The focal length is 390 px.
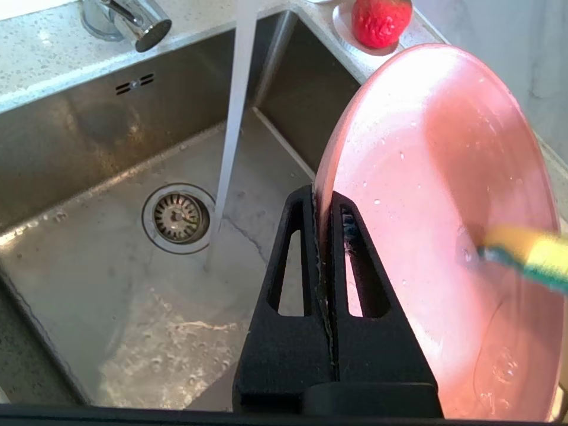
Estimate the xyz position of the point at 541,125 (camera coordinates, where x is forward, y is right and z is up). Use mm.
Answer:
(478, 317, 108)

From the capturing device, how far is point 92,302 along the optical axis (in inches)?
19.29

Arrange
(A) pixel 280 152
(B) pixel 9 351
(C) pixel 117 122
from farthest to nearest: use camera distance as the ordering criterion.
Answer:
(A) pixel 280 152 → (C) pixel 117 122 → (B) pixel 9 351

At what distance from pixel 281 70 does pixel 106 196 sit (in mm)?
330

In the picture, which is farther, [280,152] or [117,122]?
[280,152]

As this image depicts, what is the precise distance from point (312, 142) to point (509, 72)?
293 mm

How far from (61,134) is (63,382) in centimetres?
27.9

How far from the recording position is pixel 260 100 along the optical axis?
680 mm

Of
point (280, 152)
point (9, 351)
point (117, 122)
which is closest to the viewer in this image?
point (9, 351)

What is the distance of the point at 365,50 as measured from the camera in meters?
0.525

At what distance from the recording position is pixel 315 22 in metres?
0.539

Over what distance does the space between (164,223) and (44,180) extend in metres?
0.163

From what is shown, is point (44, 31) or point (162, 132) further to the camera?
point (162, 132)

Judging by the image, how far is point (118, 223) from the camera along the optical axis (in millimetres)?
540

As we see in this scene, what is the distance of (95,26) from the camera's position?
40.1 centimetres

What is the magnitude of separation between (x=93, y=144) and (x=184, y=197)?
15.6cm

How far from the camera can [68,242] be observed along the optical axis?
0.509 metres

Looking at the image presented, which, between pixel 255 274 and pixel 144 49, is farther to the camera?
pixel 255 274

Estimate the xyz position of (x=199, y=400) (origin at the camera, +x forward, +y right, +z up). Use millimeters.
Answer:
(483, -106, -237)

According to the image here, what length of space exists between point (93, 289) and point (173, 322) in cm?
11.1

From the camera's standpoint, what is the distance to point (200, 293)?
21.29 inches

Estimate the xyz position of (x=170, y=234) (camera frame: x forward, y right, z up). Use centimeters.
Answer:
(56.2, -16.5, -3.0)

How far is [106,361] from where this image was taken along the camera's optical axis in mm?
469
